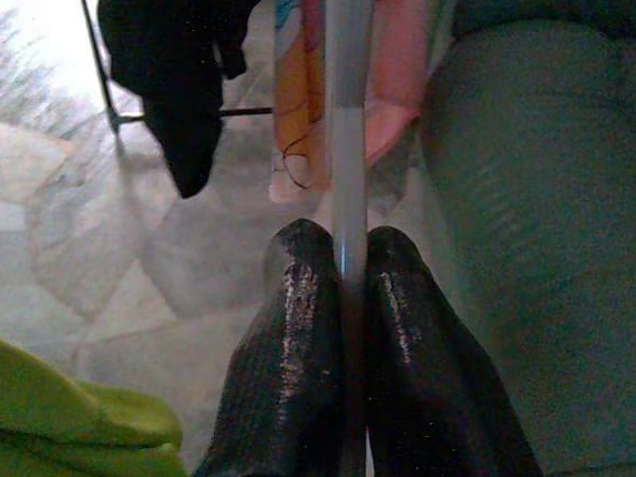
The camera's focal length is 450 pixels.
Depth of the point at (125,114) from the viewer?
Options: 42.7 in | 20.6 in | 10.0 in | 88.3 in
42.7 in
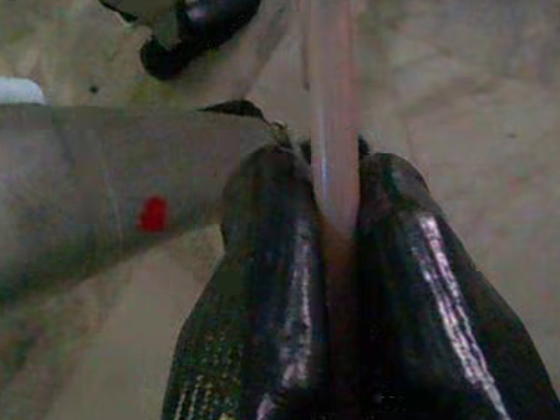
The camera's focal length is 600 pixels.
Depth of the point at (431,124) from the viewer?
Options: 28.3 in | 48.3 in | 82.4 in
28.3 in
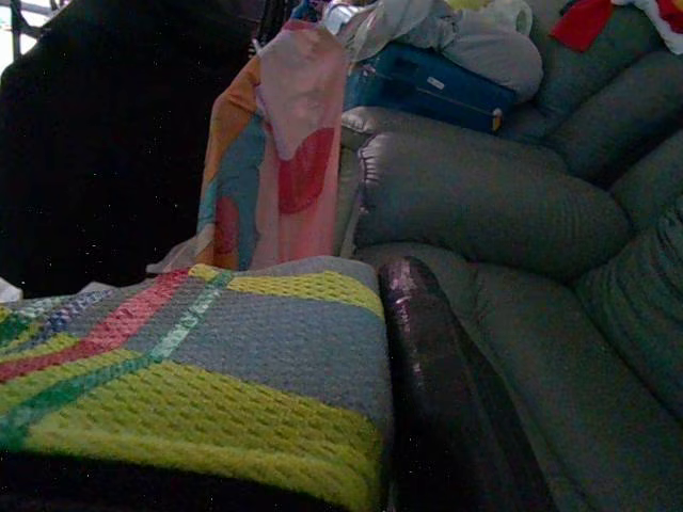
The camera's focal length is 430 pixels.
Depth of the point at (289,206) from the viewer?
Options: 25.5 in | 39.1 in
25.5 in
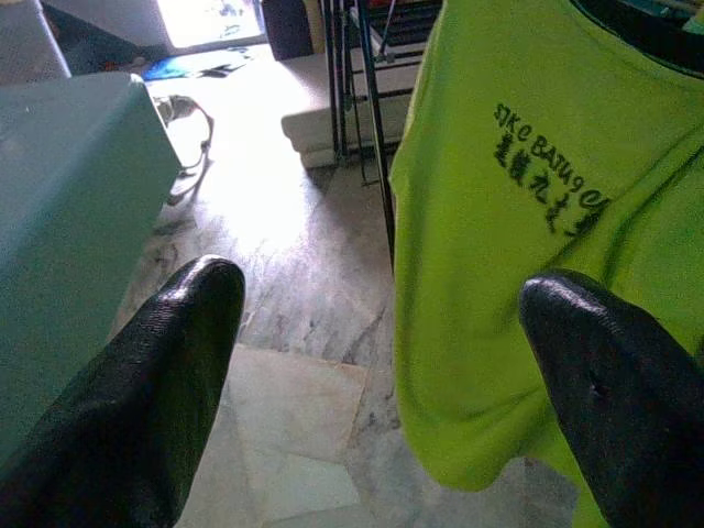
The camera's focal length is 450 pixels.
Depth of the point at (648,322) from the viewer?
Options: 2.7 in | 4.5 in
2.7 in
